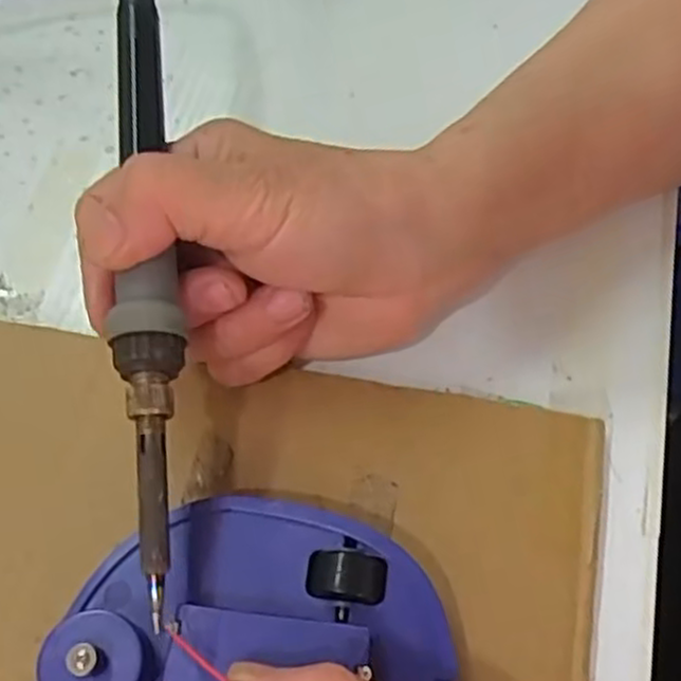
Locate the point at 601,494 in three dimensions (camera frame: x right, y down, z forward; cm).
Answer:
(8.4, 5.1, 25.1)

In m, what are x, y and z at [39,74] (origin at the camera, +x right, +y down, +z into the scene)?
(-0.128, -0.111, 0.351)

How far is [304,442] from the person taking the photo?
0.260 metres

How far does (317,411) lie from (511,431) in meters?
0.065

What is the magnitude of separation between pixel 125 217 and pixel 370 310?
0.262 ft

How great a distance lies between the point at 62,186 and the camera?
32.2cm

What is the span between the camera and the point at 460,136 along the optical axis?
256 millimetres

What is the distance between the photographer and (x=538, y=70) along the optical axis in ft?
0.919

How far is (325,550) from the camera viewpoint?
228 mm

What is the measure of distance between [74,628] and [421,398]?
13.2 cm

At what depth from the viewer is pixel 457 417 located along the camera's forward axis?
0.874 ft

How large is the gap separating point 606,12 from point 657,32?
0.065 ft

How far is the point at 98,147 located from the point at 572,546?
242mm

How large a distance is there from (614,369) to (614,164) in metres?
0.071

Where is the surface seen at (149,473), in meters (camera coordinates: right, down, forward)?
(-0.052, 0.037, 0.212)

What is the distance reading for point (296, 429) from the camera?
0.859 feet

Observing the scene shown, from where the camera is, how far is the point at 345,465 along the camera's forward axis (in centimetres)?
25.7

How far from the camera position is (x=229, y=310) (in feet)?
0.791
